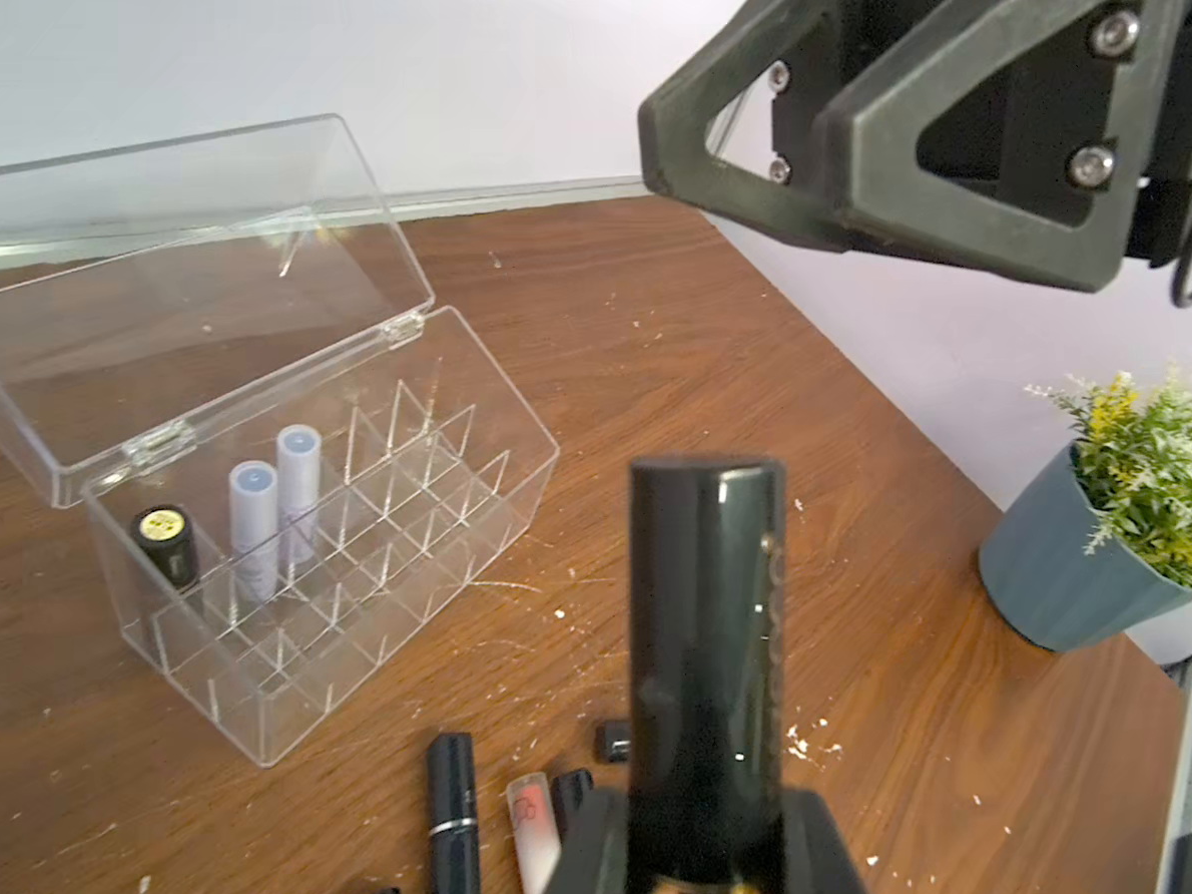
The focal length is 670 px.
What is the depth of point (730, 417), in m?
0.565
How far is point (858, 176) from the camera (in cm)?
10.4
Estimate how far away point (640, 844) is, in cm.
8.0
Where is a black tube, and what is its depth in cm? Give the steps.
Position in the image: (166, 544)
Edges: (144, 510), (199, 574)
Span in pixels = sqrt((199 - 144)^2 + (574 - 510)^2) = 84 px
Actual span: about 3.1 cm
Distance from the camera = focal length * actual span / span in pixels = 670 * 3.1 / 84 = 24.7 cm
